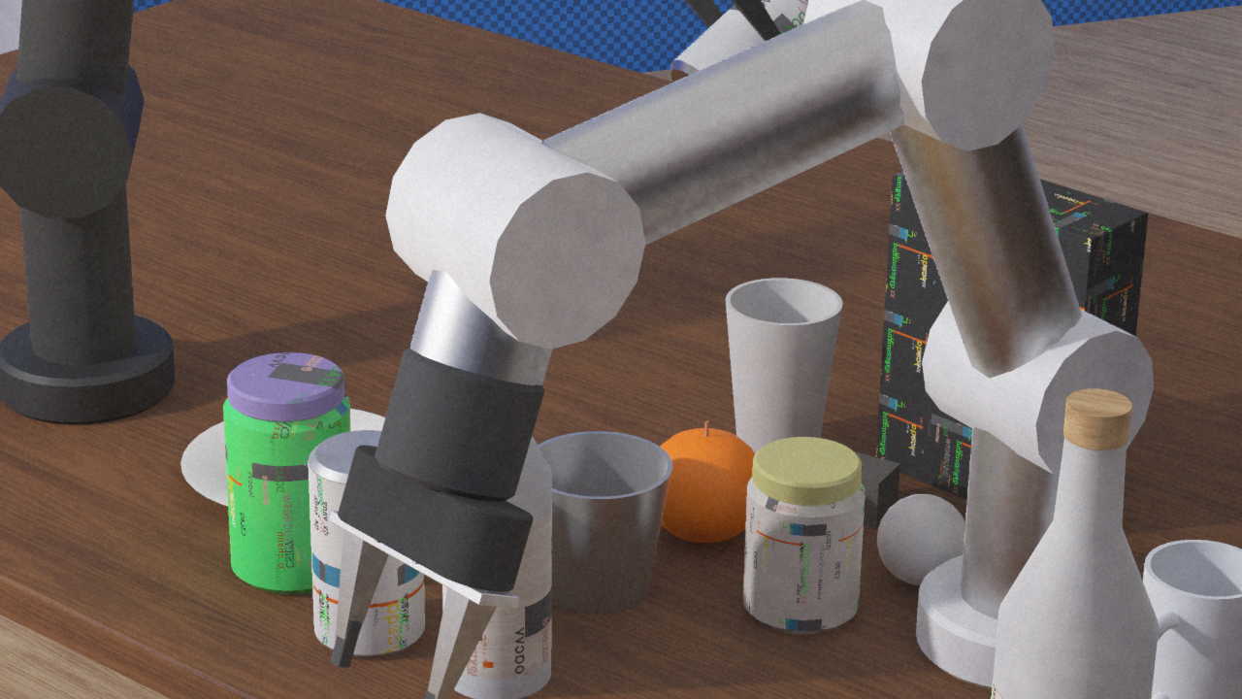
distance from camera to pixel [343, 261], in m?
Approx. 2.19 m
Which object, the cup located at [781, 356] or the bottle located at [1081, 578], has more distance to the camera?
The cup
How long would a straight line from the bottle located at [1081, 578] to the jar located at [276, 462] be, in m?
Approx. 0.56 m
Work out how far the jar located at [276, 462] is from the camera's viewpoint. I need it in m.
Approx. 1.67 m
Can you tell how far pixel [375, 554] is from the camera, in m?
Approx. 1.42 m
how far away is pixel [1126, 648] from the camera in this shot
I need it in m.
Approx. 1.30 m
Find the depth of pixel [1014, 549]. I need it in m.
Approx. 1.61 m
